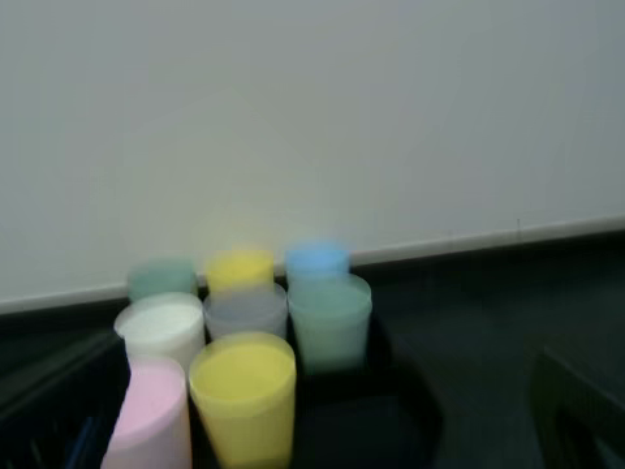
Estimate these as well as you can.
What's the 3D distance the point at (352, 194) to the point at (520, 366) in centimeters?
25.4 cm.
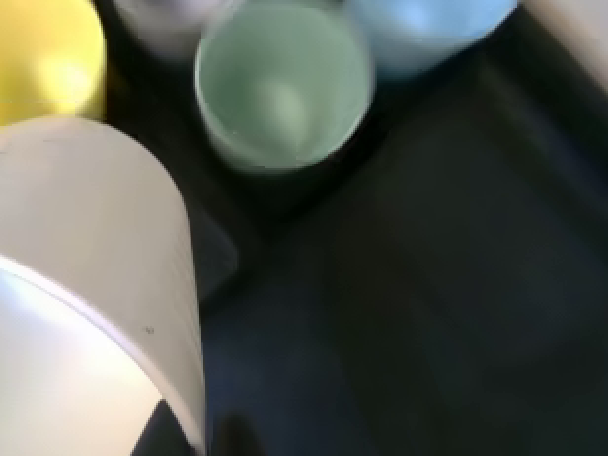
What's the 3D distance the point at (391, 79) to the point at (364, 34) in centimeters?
4.6 cm.
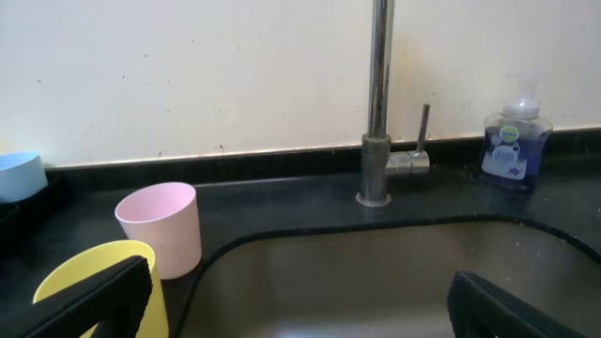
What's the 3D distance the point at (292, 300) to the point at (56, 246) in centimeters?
31.7 cm.
